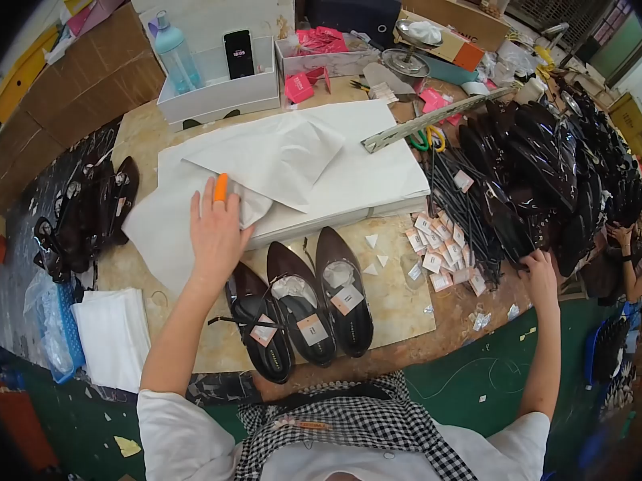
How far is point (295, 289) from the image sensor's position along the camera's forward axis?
1.421 ft

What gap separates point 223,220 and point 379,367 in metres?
0.391

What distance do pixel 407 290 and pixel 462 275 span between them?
0.455 feet

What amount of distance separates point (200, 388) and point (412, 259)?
1.736ft

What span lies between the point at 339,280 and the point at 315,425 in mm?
251

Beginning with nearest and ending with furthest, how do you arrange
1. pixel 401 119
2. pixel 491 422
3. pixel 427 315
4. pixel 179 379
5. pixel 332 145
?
pixel 179 379
pixel 332 145
pixel 427 315
pixel 401 119
pixel 491 422

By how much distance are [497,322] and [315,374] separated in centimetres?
44.9

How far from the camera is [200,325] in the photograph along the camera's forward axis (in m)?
0.308

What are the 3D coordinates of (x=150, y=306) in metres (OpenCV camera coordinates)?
(-0.375, 0.143, 0.432)

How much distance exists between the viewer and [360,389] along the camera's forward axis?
15.41 inches

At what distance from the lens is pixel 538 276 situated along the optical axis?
33.0cm

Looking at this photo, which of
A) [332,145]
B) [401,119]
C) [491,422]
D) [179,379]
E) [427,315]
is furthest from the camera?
[491,422]

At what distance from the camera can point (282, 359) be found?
415 millimetres

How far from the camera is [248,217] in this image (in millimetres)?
384

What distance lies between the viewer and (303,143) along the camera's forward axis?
1.268ft

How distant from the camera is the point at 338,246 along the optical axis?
45.7 centimetres

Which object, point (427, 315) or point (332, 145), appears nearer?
point (332, 145)

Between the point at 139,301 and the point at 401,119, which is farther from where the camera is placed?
the point at 401,119

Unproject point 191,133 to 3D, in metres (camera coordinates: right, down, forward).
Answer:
(-0.340, -0.276, 0.536)

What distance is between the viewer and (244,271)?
463 millimetres

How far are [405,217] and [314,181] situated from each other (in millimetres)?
211

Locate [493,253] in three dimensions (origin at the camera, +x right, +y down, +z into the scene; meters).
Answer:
(0.398, 0.030, 0.469)

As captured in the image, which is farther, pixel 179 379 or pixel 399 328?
pixel 399 328
